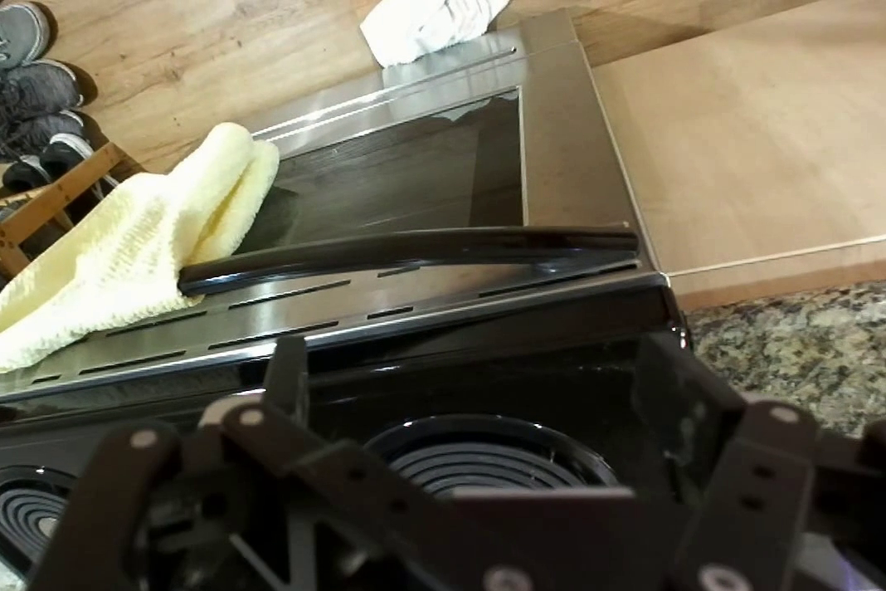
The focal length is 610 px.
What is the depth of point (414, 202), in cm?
62.8
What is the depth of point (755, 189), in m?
0.601
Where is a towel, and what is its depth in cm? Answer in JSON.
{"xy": [170, 221], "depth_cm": 57.7}
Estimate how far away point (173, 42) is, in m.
1.294
